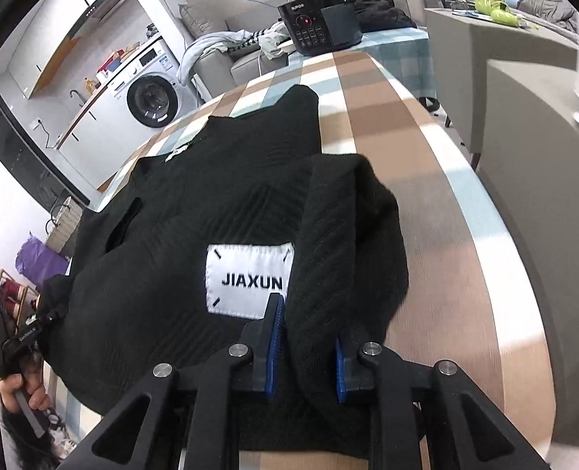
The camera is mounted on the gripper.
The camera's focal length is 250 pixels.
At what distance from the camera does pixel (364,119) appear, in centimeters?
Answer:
24.2 cm.
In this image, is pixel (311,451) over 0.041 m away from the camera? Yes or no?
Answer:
Yes.
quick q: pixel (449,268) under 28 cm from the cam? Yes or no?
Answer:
Yes.
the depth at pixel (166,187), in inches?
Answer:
12.6 in.
